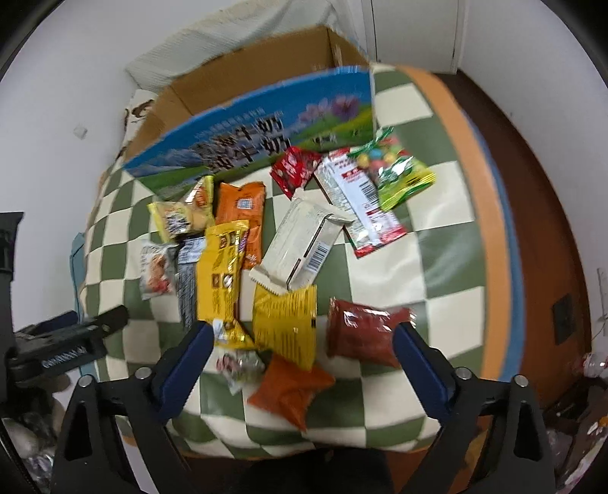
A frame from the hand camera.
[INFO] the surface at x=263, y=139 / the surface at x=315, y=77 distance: 9.5cm
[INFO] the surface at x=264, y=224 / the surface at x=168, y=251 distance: 15.5cm
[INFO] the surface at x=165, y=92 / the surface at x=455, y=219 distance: 51.7cm
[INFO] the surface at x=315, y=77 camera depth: 17.5cm
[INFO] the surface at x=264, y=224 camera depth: 28.7cm
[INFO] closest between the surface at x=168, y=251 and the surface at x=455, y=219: The surface at x=455, y=219
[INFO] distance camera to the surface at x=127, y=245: 34.3cm
